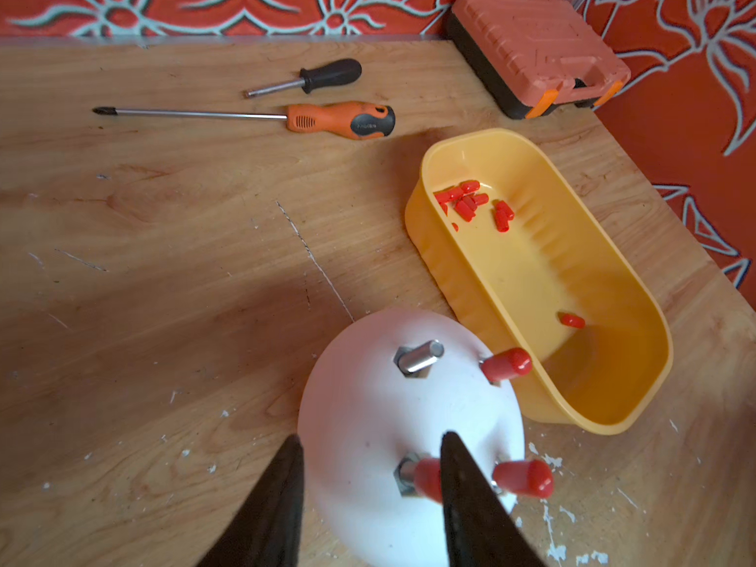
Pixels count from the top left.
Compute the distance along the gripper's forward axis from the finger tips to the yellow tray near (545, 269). 25.2 cm
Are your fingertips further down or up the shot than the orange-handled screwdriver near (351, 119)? down
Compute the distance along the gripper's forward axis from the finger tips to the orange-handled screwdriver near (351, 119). 28.3 cm
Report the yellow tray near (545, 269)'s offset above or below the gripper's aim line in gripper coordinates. down by 7.8 cm
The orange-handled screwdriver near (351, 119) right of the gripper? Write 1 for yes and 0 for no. 0
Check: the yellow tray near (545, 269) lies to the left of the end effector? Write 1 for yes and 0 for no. 0
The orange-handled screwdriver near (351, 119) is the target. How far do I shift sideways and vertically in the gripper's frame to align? left by 1.7 cm, up by 5.9 cm
